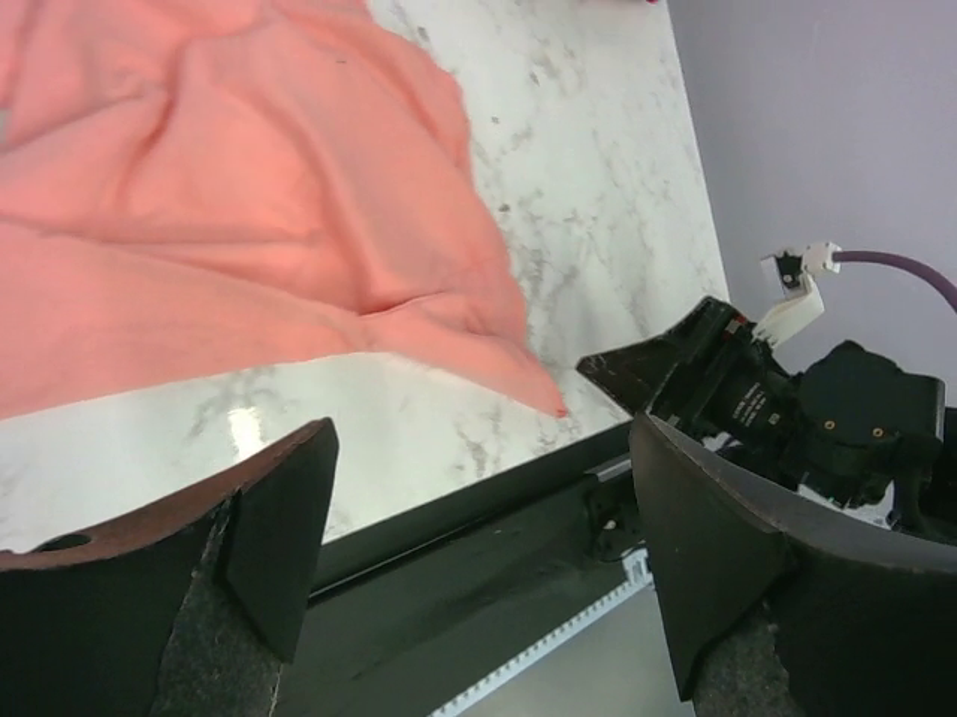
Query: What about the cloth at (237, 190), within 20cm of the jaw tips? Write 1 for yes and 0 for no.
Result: 0
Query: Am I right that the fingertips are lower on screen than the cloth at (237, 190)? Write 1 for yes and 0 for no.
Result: 1
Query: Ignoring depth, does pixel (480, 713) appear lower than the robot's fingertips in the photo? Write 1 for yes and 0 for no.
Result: 1
